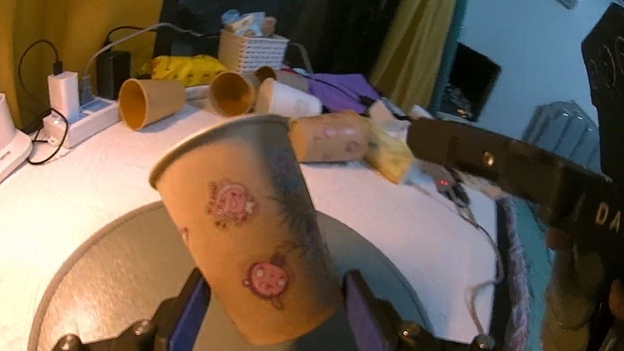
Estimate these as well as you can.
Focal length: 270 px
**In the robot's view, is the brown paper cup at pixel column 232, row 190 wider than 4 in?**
No.

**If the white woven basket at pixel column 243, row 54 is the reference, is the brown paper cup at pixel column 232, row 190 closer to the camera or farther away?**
Closer.

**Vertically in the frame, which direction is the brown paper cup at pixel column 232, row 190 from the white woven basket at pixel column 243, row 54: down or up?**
Down.

